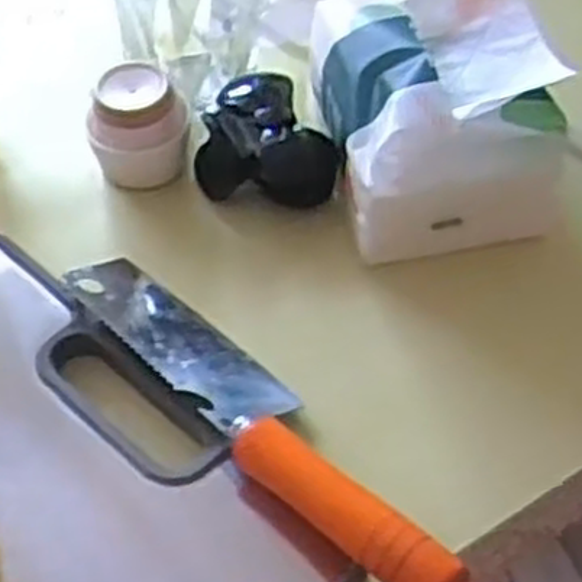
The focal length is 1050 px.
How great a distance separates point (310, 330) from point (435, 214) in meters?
0.078

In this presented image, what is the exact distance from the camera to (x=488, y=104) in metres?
0.453

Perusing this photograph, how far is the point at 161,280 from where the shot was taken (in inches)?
19.63

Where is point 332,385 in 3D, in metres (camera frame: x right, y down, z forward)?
(0.018, 0.041, 0.452)

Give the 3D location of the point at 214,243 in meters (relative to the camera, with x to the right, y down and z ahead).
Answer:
(-0.037, -0.023, 0.511)

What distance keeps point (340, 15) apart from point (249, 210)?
105 mm

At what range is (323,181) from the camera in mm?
519

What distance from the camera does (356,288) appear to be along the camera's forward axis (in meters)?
0.485

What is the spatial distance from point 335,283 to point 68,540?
0.266 m

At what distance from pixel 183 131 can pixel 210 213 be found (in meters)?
0.045

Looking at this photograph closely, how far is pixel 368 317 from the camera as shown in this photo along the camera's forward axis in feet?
1.548

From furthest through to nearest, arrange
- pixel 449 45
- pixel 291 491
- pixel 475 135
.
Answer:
pixel 449 45 > pixel 475 135 > pixel 291 491

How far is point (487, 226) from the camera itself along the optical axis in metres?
0.495

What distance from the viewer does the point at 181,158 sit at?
531mm

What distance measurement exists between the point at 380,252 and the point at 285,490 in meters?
0.142

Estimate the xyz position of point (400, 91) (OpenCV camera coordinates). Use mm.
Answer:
(48, -87, 466)

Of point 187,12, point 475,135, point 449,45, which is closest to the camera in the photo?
point 475,135

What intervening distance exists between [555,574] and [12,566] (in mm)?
365

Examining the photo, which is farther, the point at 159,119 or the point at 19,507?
the point at 19,507

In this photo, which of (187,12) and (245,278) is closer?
(245,278)

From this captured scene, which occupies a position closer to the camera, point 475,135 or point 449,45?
point 475,135

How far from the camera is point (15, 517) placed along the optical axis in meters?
0.623

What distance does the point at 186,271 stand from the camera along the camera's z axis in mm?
501
